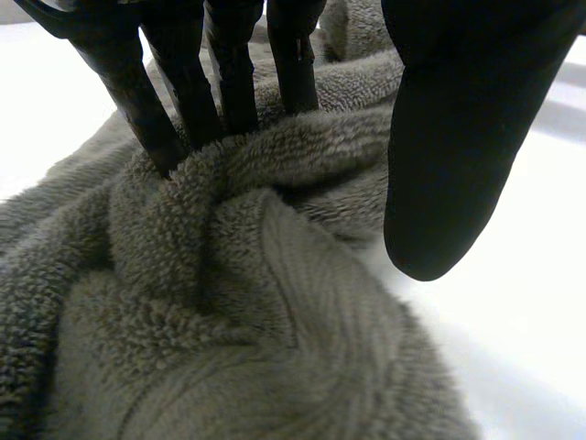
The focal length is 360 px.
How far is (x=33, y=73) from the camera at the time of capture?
387 millimetres

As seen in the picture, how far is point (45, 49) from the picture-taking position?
462 millimetres

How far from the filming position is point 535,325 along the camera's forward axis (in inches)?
7.04

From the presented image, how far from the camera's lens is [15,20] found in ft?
1.857

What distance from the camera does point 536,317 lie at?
181 millimetres

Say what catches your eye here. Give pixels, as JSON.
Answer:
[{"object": "towel", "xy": [248, 302]}]

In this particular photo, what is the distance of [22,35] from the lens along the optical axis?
514mm

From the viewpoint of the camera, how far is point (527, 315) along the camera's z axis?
0.182 metres
